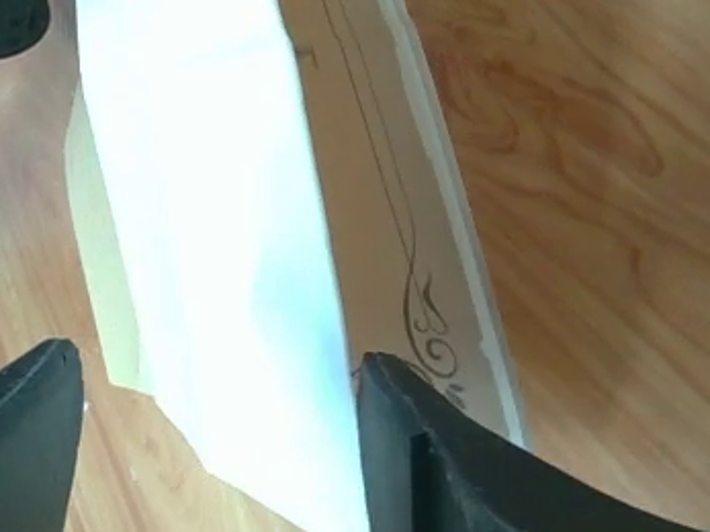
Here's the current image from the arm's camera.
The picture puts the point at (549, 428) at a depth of 202mm.
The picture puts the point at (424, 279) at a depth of 166mm.
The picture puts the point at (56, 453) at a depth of 134mm.
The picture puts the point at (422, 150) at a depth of 168mm.
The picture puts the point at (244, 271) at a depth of 177mm.
